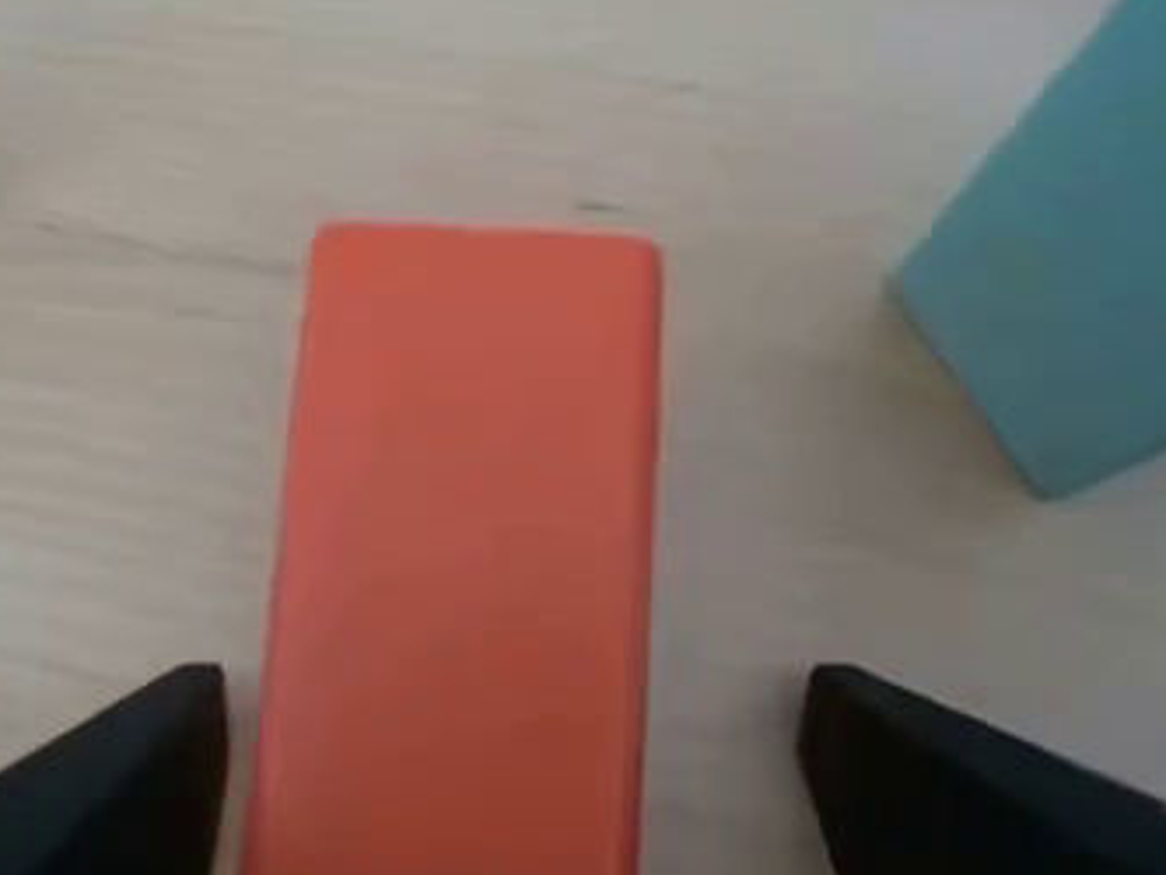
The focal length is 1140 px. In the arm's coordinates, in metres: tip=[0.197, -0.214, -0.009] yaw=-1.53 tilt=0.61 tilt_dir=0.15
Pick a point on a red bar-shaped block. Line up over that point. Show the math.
Red bar-shaped block: pixel (446, 603)
Going straight down, the gripper lands at: (533, 715)
Offset right in the picture ≈ -0.007 m
Offset up in the picture ≈ 0.007 m
Picture right, in the arm's axes = (cos(yaw), sin(yaw)) = (cos(-1.53), sin(-1.53)) = (0.041, -0.999)
Picture up, in the arm's axes = (-sin(yaw), cos(yaw)) = (0.999, 0.041)
Move = offset right × picture right + offset up × picture up = -0.007 × (0.041, -0.999) + 0.007 × (0.999, 0.041) = (0.007, 0.007) m
New position = tip + move = (0.197, -0.214) + (0.007, 0.007) = (0.204, -0.207) m
Distance to move = √(0.007² + 0.007²) = 0.010 m
Already lined up (within 0.02 m)? 0.010 < 0.02, so yes
